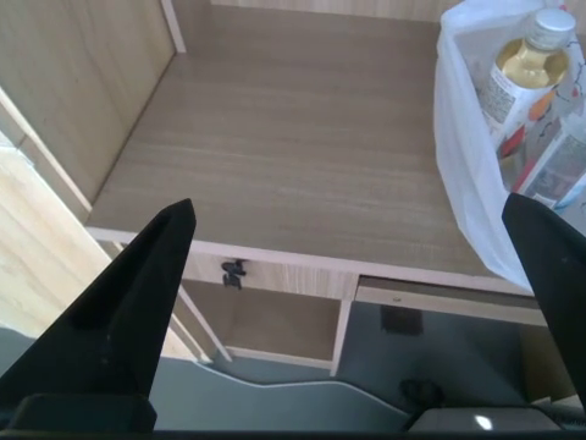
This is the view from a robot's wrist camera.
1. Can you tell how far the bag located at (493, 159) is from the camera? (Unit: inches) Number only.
14.8
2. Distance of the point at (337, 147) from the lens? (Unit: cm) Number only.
52.2
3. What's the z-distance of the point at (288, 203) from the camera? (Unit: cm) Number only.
47.2
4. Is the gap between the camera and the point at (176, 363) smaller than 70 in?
Yes
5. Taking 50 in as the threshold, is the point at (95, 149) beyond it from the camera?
No
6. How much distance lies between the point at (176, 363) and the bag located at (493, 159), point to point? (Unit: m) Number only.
0.969
